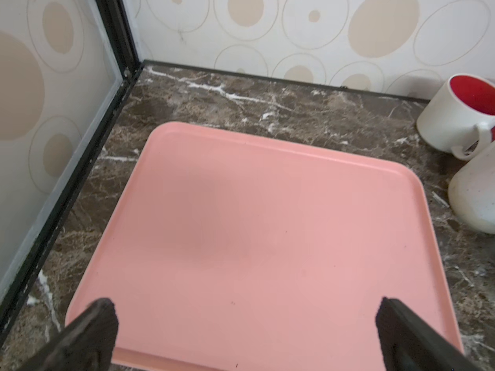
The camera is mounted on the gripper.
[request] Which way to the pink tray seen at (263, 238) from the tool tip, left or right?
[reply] right
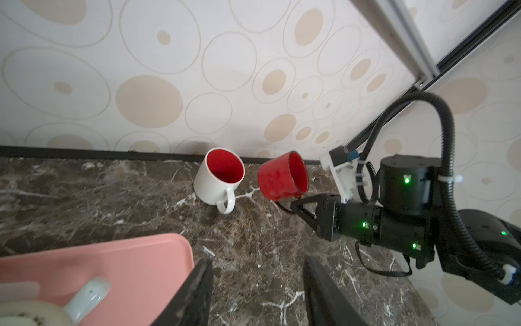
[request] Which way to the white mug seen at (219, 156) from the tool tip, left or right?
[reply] left
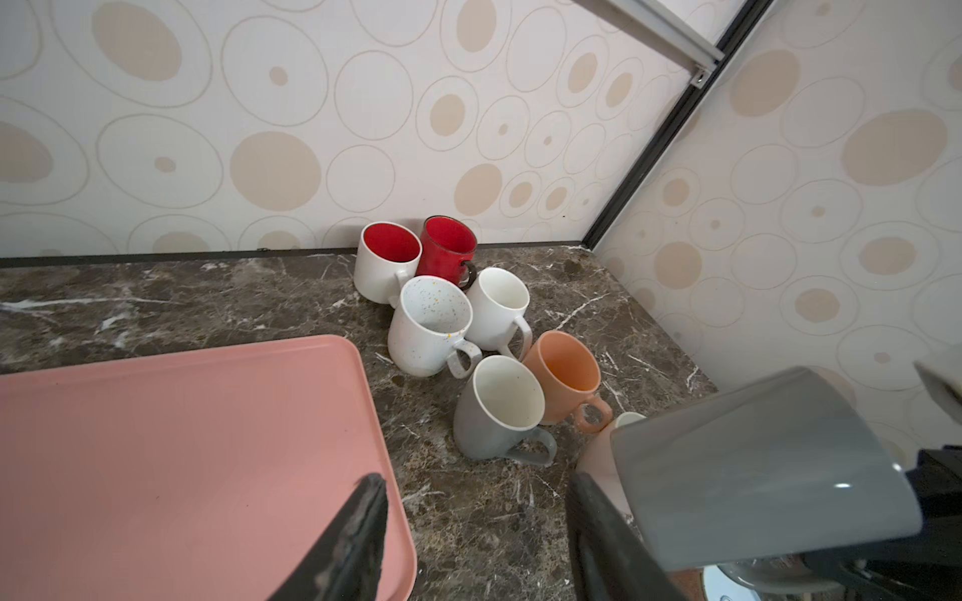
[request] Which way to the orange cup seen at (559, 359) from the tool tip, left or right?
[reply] right
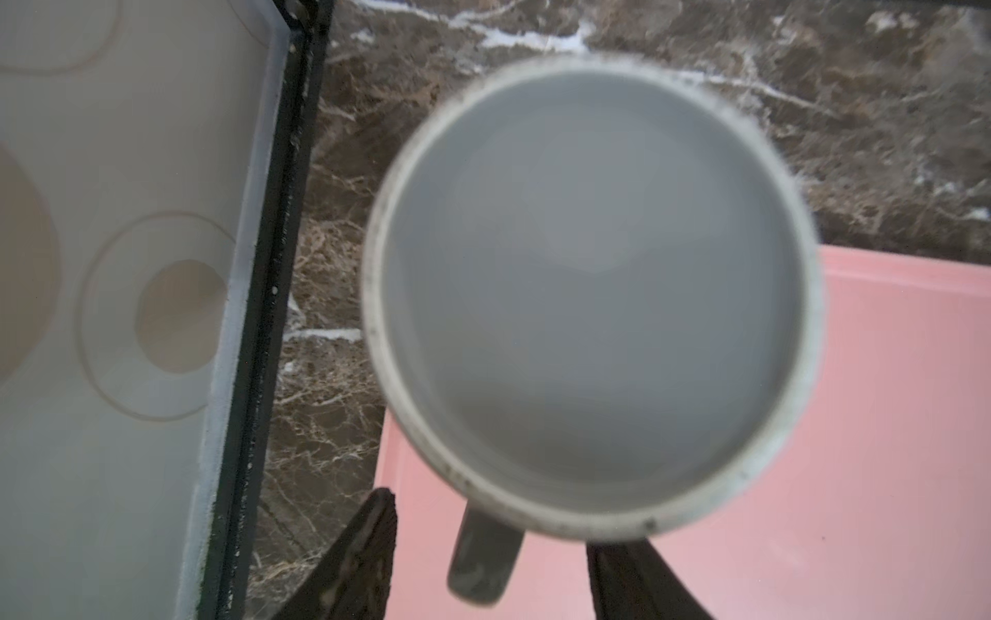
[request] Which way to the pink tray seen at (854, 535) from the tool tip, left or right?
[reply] right
